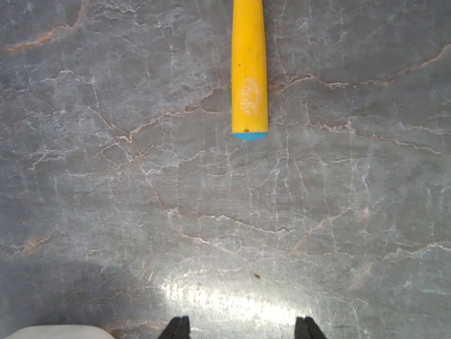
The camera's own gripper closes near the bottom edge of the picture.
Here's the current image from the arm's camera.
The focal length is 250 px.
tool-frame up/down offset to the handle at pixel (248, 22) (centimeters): 11 up
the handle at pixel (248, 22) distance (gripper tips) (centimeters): 16
